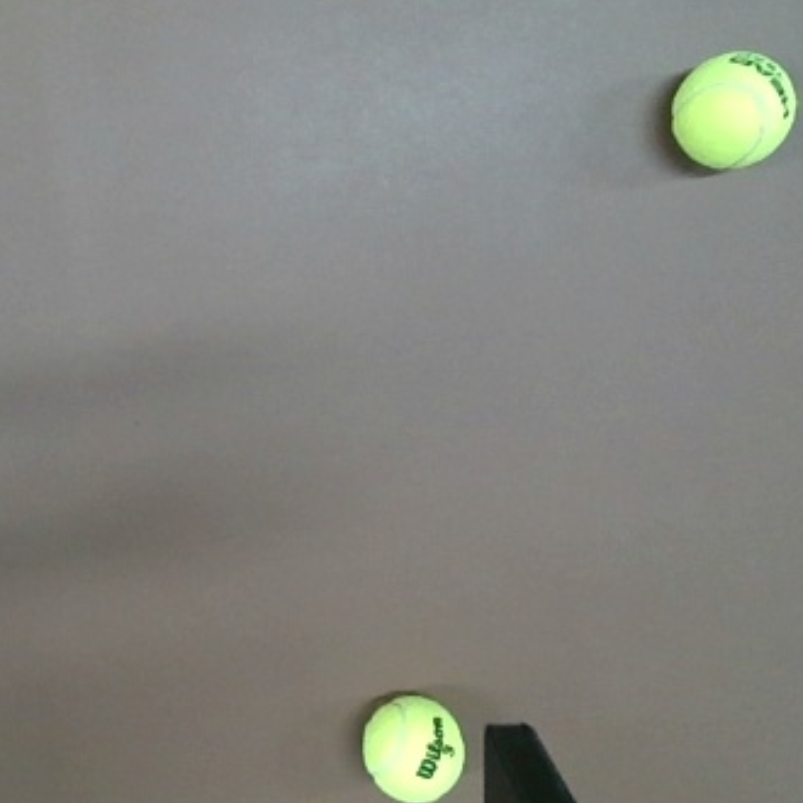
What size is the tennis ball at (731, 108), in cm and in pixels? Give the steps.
Actual size ~ 6.5 cm
Opposite edges: (693, 70), (772, 149)
Size in the image = sqrt((772 - 693)**2 + (149 - 70)**2) = 112 px
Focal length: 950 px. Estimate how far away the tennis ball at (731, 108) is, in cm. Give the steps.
Depth = focal length * actual size / size in the image = 950 * 6.5 / 112 = 55.1 cm
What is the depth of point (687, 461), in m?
0.634
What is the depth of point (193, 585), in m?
0.653
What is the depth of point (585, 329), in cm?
61.6
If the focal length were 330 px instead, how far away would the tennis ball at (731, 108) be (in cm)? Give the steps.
Depth = focal length * actual size / size in the image = 330 * 6.5 / 112 = 19.2 cm
